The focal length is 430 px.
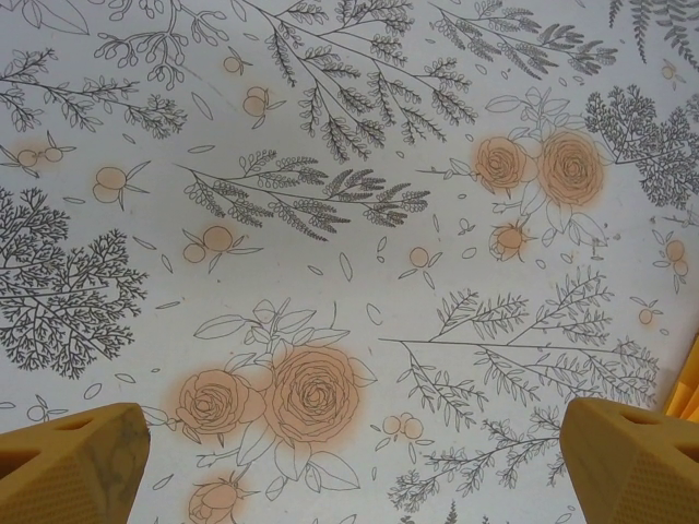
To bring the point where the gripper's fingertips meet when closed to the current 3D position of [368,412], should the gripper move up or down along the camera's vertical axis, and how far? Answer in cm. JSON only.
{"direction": "down", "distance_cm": 3.1}

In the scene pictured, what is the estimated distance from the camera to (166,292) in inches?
6.85

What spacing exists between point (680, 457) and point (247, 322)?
14.8 cm

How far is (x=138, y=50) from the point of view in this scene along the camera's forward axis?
0.584ft

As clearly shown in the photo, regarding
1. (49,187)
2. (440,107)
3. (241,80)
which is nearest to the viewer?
(49,187)

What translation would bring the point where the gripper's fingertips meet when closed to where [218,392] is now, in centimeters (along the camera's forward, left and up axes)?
(8.2, 5.4, -1.9)

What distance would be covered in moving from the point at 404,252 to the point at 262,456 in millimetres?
107

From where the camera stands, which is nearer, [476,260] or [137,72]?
[137,72]

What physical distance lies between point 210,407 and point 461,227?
13.8 cm

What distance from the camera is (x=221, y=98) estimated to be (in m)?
0.184

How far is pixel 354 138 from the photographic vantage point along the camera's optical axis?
0.197 m

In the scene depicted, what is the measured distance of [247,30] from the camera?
189mm

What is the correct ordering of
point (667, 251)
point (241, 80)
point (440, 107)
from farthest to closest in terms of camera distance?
point (667, 251) → point (440, 107) → point (241, 80)

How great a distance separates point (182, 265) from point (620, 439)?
0.156 metres

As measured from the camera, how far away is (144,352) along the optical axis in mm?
170

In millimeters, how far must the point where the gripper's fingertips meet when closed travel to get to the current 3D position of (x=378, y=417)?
104

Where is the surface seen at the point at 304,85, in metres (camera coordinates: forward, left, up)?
(0.193, 0.018, 0.080)

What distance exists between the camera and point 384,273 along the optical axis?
19.6 centimetres

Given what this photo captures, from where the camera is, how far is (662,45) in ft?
0.801

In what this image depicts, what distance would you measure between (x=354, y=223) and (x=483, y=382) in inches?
3.82

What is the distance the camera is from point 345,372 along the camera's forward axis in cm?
18.8

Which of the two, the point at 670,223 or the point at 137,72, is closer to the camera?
the point at 137,72

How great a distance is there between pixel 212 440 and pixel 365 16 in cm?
20.2

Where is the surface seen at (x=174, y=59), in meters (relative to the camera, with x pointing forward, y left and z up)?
(0.181, 0.072, 0.086)

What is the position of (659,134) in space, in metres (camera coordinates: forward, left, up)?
(0.239, -0.176, 0.072)

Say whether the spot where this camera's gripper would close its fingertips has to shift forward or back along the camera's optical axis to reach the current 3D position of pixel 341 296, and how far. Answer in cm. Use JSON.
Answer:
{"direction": "forward", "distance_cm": 9.7}

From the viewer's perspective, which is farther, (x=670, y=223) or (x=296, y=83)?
(x=670, y=223)
